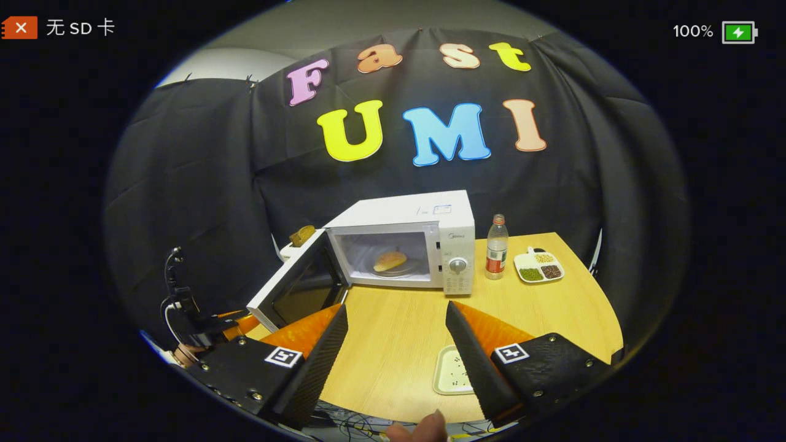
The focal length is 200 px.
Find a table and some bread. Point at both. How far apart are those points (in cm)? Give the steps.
Table: pixel (393, 331), depth ≈ 41.2 cm
Bread: pixel (390, 260), depth ≈ 64.8 cm
Gap across the image ≈ 15.9 cm
Depth gap = 64.8 - 41.2 = 23.6 cm
Distance = √(gap across the image² + depth gap²) = √(15.9² + 23.6²) = 28.5 cm
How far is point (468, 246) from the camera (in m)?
0.411
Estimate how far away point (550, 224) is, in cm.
72.0
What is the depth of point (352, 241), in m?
0.645
